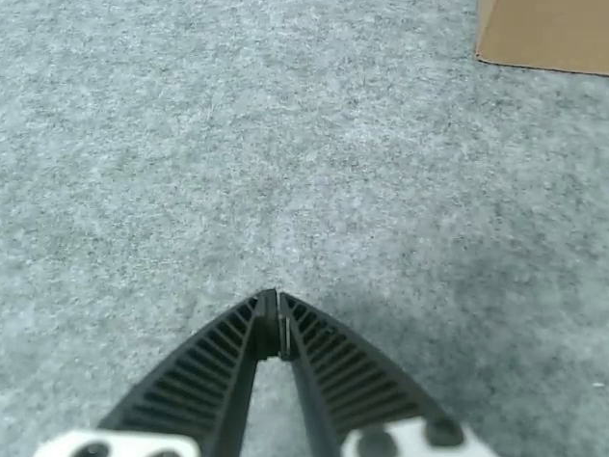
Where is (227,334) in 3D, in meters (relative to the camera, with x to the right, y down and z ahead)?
(-0.020, 0.027, 0.112)

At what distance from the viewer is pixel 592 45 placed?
204 millimetres

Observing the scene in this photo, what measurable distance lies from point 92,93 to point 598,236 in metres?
0.248

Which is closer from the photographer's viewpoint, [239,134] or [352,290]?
[352,290]

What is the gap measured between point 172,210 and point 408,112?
121mm

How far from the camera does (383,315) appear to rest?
0.166 metres

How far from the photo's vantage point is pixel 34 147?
21.3cm

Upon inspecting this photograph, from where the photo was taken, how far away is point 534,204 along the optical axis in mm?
186

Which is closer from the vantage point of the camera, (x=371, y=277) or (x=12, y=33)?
(x=371, y=277)

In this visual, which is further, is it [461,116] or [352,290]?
[461,116]

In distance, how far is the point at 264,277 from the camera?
176 mm

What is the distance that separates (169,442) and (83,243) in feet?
0.458

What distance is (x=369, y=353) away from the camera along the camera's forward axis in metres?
0.099

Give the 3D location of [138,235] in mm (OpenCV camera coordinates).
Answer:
(-72, 3, 188)

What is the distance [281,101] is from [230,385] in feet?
0.524

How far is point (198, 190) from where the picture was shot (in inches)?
7.73

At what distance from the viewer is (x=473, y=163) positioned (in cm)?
19.7

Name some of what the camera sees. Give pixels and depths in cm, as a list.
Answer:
- cardboard box (546,36): 20.5 cm
